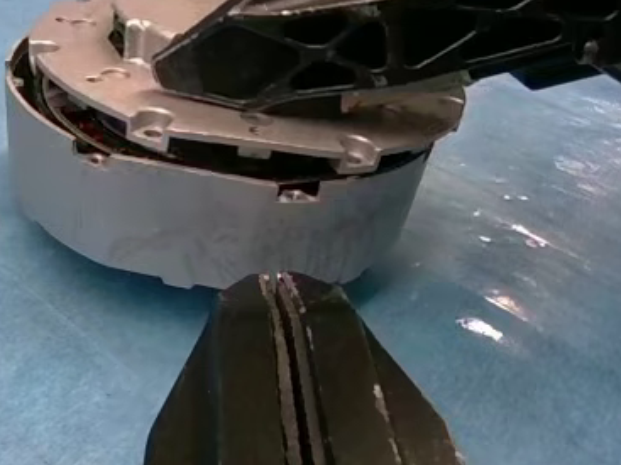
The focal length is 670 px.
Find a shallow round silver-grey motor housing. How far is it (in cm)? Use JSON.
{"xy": [183, 191], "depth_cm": 11.6}
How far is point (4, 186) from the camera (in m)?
0.17
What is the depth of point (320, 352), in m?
0.07
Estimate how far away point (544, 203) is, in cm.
20.4
